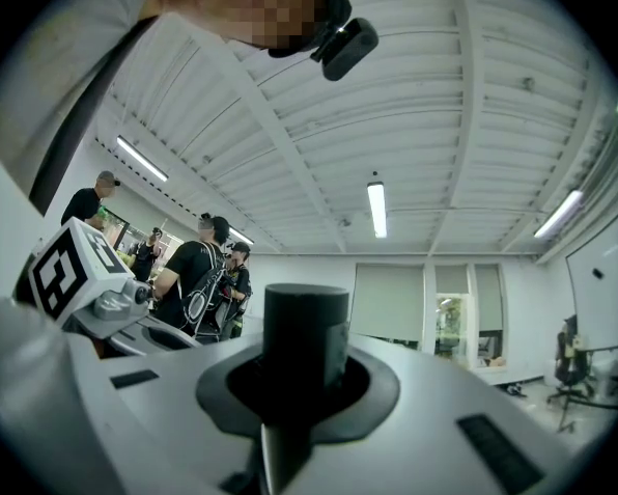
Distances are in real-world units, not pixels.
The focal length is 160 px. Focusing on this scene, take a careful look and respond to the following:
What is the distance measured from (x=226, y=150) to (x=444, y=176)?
2.908 meters

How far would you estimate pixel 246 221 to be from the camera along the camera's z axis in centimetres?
337.7

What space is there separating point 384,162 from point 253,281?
14.635 feet

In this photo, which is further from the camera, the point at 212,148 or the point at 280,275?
the point at 280,275

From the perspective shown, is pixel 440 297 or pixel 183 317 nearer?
pixel 183 317

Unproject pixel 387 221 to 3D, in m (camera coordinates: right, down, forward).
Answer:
(1.390, -0.462, 2.608)

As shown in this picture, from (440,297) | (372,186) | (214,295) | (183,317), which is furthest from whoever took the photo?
(440,297)

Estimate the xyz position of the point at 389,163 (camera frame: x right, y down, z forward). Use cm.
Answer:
(96.1, -100.3, 163.3)

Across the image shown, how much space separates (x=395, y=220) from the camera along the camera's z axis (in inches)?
99.38

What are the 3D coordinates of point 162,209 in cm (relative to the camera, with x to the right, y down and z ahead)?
(-378.9, -101.4, 308.9)

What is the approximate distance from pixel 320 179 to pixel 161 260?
464.4 cm

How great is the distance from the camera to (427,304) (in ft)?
8.545

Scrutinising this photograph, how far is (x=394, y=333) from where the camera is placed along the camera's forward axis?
8.955 feet

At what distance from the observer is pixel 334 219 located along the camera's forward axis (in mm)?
2804

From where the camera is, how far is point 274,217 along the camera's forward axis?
321.9cm

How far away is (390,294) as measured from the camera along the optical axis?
3.096 m

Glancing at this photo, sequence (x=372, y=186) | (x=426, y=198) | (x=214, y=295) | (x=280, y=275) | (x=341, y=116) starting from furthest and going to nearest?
1. (x=280, y=275)
2. (x=426, y=198)
3. (x=372, y=186)
4. (x=341, y=116)
5. (x=214, y=295)

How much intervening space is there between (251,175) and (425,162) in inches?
93.90

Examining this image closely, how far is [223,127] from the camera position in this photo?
1506 millimetres

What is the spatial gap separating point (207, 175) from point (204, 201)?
1049 millimetres

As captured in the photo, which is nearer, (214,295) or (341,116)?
(214,295)

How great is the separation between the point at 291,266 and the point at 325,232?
59.32 inches

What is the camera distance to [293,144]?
5.407 ft
